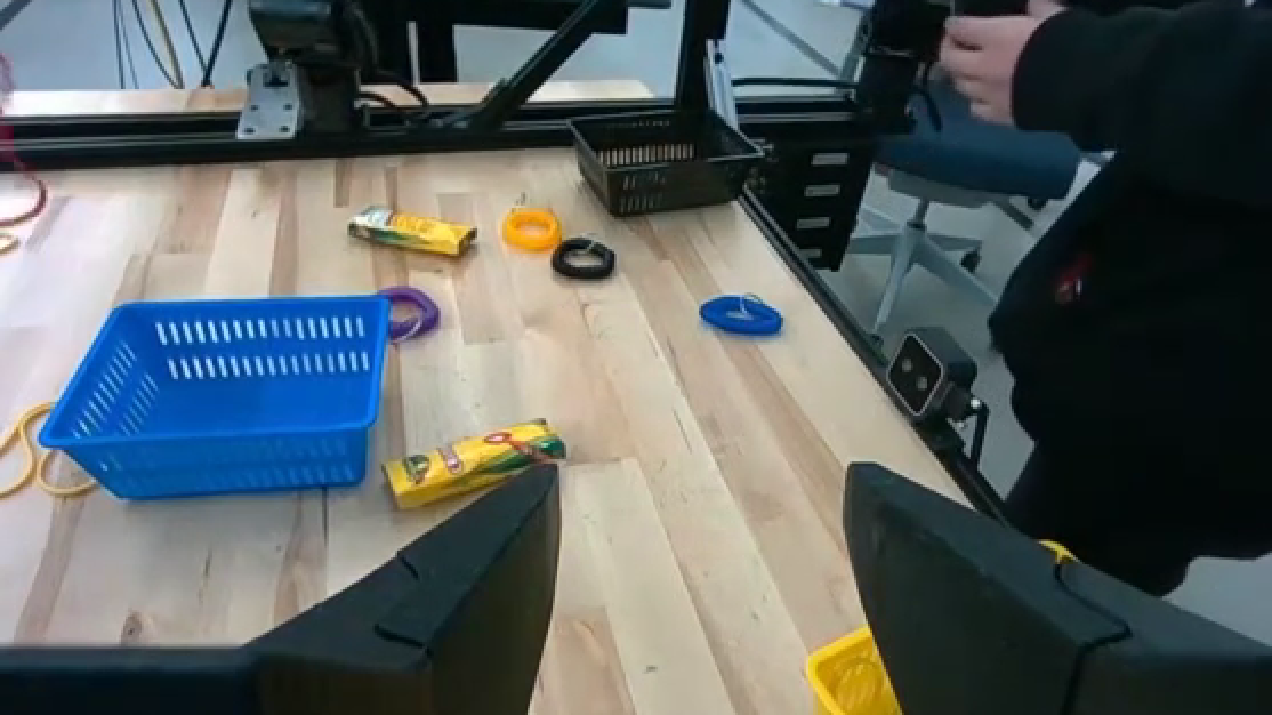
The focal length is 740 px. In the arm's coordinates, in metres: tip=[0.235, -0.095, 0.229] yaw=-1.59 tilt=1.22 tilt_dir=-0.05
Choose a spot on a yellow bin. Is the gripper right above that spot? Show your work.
Yellow bin: at (850, 663)
Going straight down, the gripper lands: below the image
Error right in the image ≈ 0.092 m
Error up in the image ≈ 0.080 m
Image right, in the arm's axes = (cos(yaw), sin(yaw)) = (cos(-1.59), sin(-1.59)) = (-0.019, -1.000)
Image up, in the arm's axes = (-sin(yaw), cos(yaw)) = (1.000, -0.019)
Move = error right · image right + error up · image up = 0.092 · (-0.019, -1.000) + 0.080 · (1.000, -0.019) = (0.078, -0.094) m
Goal = tip + move = (0.235, -0.095) + (0.078, -0.094) = (0.313, -0.189) m
Length of the move = √(0.078² + (-0.094)²) = 0.122 m
Lined up (within 0.02 m)? 0.122 ≥ 0.02, so no
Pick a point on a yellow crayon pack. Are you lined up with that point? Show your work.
Yellow crayon pack: at (435, 476)
Going straight down, the gripper lands: below the image
Error right in the image ≈ -0.101 m
Error up in the image ≈ 0.191 m
Image right, in the arm's axes = (cos(yaw), sin(yaw)) = (cos(-1.59), sin(-1.59)) = (-0.019, -1.000)
Image up, in the arm's axes = (-sin(yaw), cos(yaw)) = (1.000, -0.019)
Move = error right · image right + error up · image up = -0.101 · (-0.019, -1.000) + 0.191 · (1.000, -0.019) = (0.193, 0.097) m
Goal = tip + move = (0.235, -0.095) + (0.193, 0.097) = (0.428, 0.002) m
Length of the move = √(0.193² + 0.097²) = 0.216 m
Lined up (within 0.02 m)? 0.216 ≥ 0.02, so no
